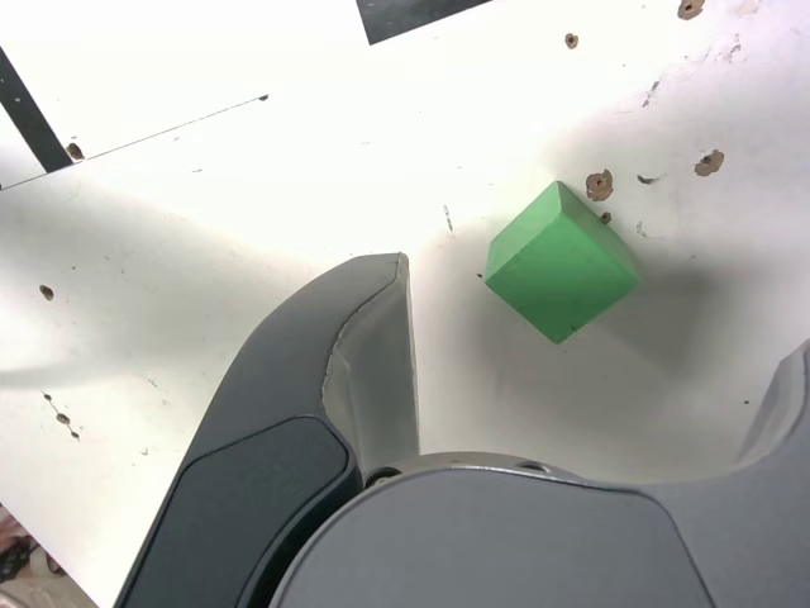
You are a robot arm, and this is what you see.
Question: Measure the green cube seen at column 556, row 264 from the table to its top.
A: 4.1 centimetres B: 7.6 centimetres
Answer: A

